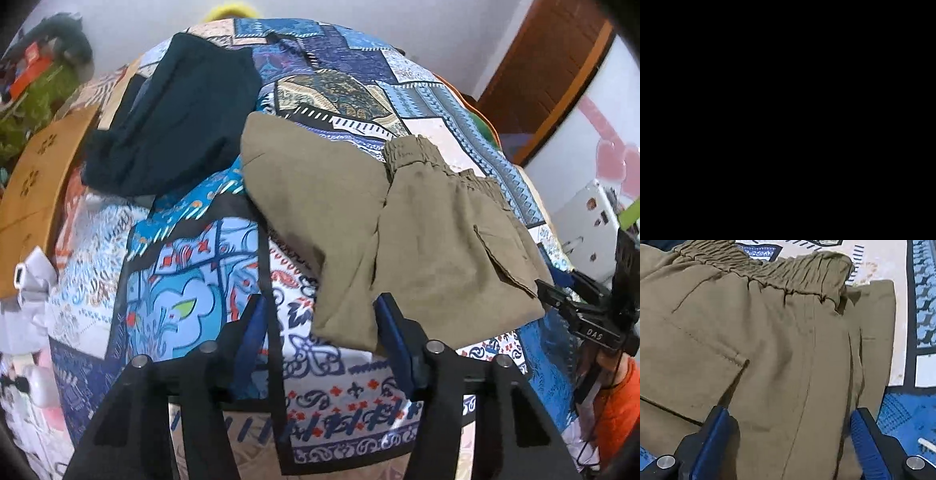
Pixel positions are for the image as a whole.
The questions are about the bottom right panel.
depth check: the surface at (844,307) beyond the pants located at (731,342)?
yes

Straight-line distance, the surface at (728,361) to the pants located at (731,342)?
1.2 centimetres

which of the surface at (802,436) and the surface at (747,296) does the camera see from farther away
the surface at (747,296)

Please tell me the depth of the surface at (725,306) as seen from the camera.
15.7 centimetres

